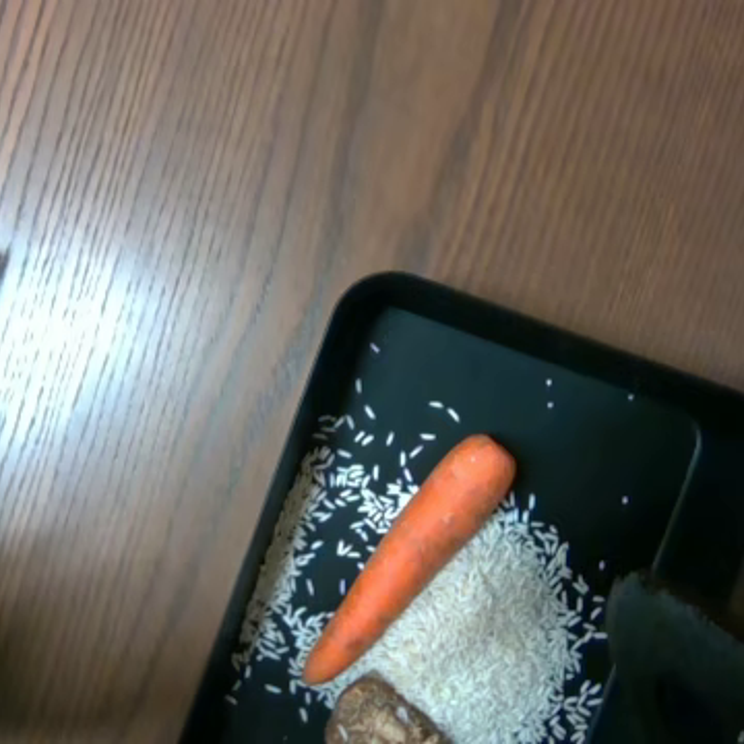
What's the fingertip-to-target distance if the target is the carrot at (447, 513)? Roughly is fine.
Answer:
Distance is 0.20 metres.
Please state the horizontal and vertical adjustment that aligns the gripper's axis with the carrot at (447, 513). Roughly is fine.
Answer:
Move 0.06 metres right and 0.10 metres down.
